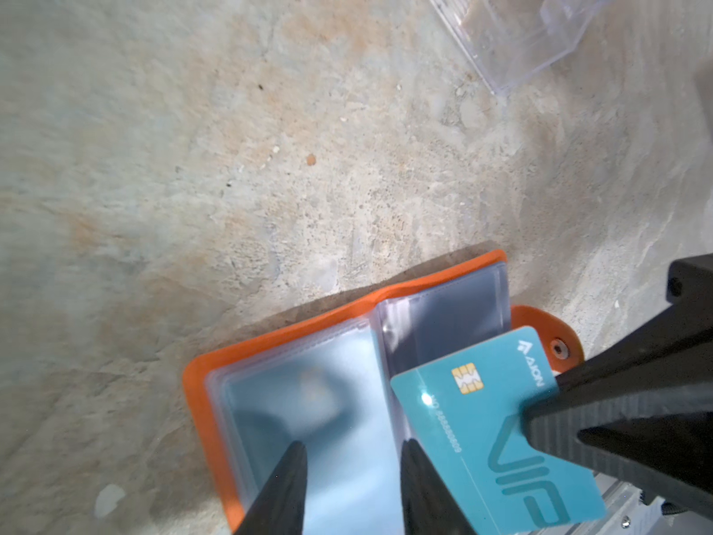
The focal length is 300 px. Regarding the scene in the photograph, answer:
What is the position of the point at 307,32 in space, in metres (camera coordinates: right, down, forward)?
(-0.017, -0.073, 0.104)

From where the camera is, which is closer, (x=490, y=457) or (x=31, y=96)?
(x=31, y=96)

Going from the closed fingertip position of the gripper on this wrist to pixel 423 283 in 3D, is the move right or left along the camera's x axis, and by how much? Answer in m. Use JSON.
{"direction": "right", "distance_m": 0.031}

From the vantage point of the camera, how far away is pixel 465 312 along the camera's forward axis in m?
0.136

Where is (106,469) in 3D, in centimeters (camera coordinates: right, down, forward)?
(-7.5, 5.6, 8.5)

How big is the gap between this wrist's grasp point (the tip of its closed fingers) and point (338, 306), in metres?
0.049

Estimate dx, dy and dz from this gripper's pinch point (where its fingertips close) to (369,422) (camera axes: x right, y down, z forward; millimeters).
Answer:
(7, 0, 22)

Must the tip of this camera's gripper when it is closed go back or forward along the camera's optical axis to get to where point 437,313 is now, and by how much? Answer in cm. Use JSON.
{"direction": "forward", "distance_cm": 4.0}

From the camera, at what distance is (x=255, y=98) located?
0.098m

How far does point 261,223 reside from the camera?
0.101 meters

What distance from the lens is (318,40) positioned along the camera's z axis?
0.347 ft

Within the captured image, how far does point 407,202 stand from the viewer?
5.05 inches

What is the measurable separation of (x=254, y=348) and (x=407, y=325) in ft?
0.203

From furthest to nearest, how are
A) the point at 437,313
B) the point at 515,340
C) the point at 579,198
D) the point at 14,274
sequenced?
the point at 579,198
the point at 437,313
the point at 515,340
the point at 14,274

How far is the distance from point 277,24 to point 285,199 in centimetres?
5.1

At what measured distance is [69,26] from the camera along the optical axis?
77 millimetres

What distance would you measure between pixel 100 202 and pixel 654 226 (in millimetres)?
348

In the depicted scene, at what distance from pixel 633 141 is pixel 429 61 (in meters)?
0.183

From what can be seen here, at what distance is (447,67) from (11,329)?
0.552 feet

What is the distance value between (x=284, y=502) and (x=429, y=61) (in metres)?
0.151

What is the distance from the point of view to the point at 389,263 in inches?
4.97

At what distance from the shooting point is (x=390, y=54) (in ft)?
0.391

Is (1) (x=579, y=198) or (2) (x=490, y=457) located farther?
(1) (x=579, y=198)

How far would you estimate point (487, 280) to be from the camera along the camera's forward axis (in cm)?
14.2

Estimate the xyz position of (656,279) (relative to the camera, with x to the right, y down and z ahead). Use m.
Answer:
(0.255, 0.010, 0.256)

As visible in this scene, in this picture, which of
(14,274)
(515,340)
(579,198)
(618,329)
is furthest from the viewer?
(618,329)

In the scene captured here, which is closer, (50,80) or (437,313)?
(50,80)
